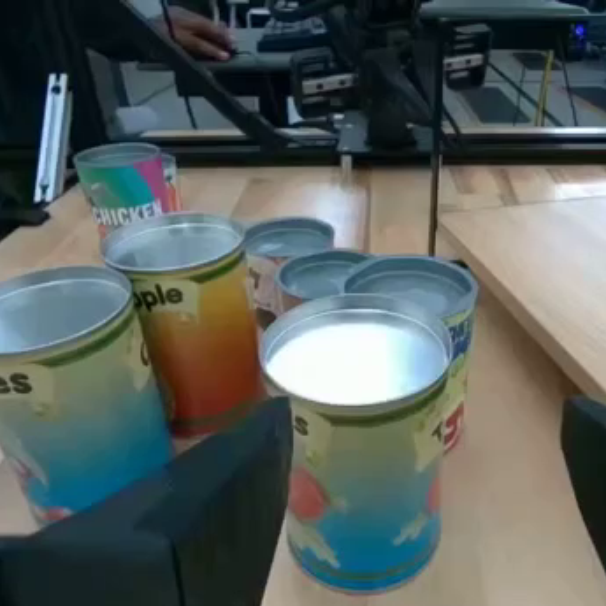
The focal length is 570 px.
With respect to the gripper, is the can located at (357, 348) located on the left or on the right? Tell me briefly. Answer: Should be left.
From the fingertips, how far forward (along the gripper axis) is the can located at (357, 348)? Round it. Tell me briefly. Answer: The can located at (357, 348): 0.10 m.
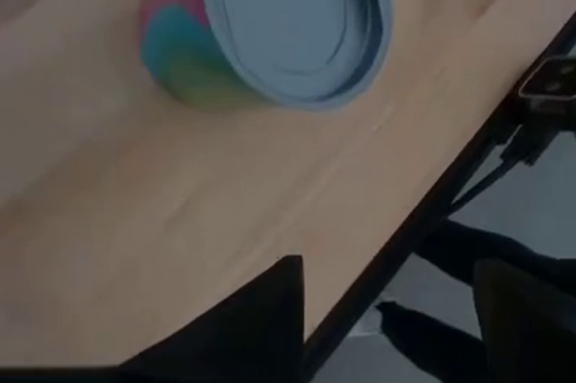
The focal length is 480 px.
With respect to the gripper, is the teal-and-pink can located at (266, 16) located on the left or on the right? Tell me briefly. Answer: Should be left.
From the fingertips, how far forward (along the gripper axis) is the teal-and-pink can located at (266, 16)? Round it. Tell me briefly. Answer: The teal-and-pink can located at (266, 16): 0.05 m.
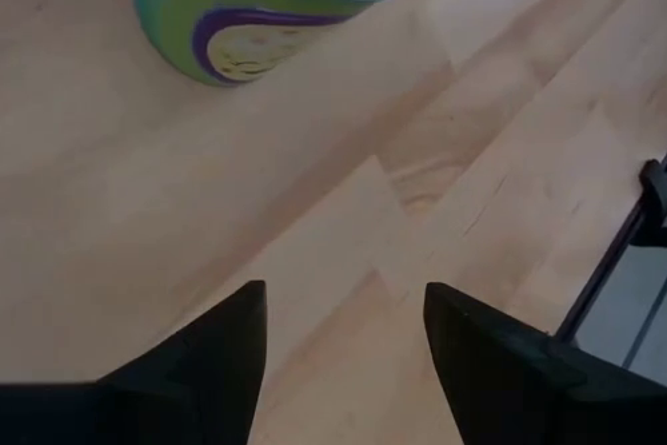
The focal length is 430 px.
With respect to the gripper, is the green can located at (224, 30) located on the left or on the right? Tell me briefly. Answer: Should be left.
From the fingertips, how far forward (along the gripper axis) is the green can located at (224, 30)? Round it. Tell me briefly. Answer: The green can located at (224, 30): 0.04 m.
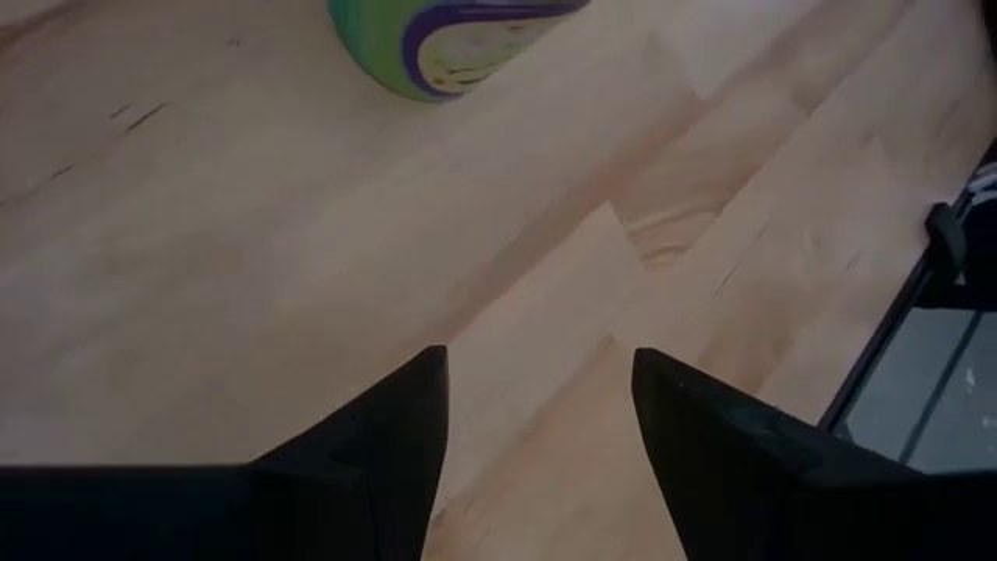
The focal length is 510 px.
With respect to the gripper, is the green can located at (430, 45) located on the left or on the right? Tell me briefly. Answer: Should be left.
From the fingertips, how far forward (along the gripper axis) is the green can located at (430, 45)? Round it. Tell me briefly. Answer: The green can located at (430, 45): 0.05 m.
